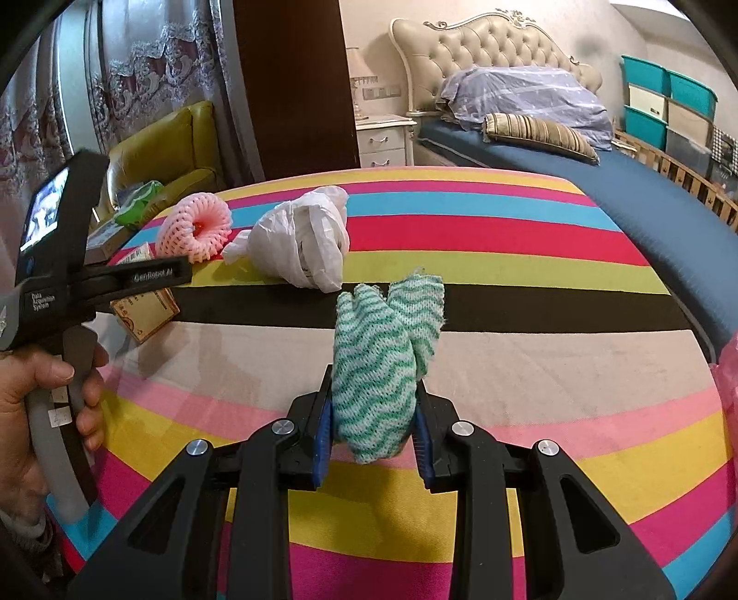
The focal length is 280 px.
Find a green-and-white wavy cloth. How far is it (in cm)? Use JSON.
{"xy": [383, 365], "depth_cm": 9.1}
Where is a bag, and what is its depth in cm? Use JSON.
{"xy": [305, 245], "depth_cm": 18.9}
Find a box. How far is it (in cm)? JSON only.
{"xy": [145, 314], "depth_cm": 18.7}
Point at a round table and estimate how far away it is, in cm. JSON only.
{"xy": [531, 346], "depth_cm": 15.4}
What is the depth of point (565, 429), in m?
0.113
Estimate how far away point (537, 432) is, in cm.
11.6
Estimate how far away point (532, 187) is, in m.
0.328
